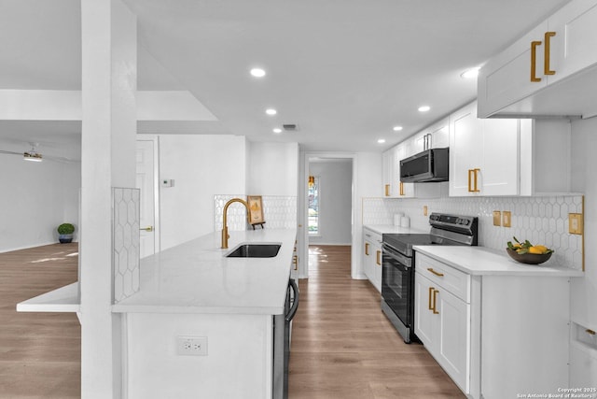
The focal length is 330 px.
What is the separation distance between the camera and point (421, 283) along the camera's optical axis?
281 centimetres

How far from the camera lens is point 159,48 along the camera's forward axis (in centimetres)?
179

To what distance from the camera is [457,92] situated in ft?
8.03

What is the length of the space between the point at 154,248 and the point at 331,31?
11.9ft

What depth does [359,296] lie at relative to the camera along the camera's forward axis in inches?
172

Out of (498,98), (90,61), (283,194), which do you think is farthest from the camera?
(283,194)

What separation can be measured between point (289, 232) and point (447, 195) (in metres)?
1.80

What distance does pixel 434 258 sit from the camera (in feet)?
8.30

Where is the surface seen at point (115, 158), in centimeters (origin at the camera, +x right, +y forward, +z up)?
(-72, 129, 16)

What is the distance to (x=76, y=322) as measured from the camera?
134 inches

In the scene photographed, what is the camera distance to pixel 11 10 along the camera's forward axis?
68.4 inches

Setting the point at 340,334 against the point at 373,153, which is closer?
the point at 340,334

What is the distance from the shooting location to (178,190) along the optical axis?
425cm

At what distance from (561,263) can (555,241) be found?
142 mm

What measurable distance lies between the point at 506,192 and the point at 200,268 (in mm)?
2006

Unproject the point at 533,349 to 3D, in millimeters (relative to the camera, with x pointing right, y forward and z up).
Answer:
(1395, 1948, -888)

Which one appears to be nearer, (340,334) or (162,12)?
(162,12)

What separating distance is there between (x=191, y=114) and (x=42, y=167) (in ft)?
21.5

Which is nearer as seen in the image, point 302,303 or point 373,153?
point 302,303

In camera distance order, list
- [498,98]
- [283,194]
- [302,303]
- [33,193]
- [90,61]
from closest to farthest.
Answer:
[90,61] < [498,98] < [302,303] < [283,194] < [33,193]

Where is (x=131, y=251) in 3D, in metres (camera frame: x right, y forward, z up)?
(-0.71, 1.39, -0.22)

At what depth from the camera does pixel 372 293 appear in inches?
177

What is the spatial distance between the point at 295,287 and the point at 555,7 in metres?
1.71
